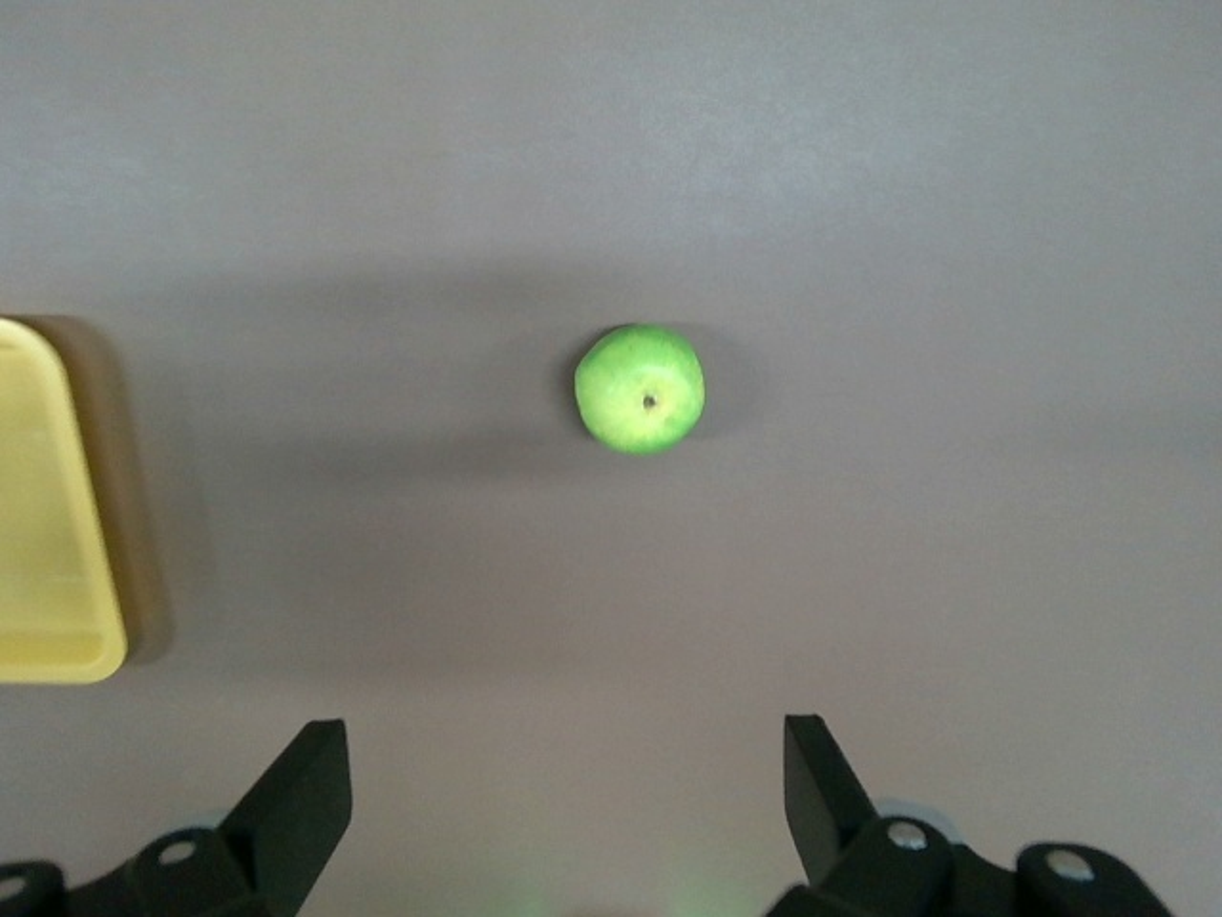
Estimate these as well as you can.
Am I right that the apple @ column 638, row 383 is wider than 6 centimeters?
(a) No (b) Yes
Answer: (b) Yes
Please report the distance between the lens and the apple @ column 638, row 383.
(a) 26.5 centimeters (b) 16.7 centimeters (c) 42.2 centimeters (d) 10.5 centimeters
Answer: (c) 42.2 centimeters
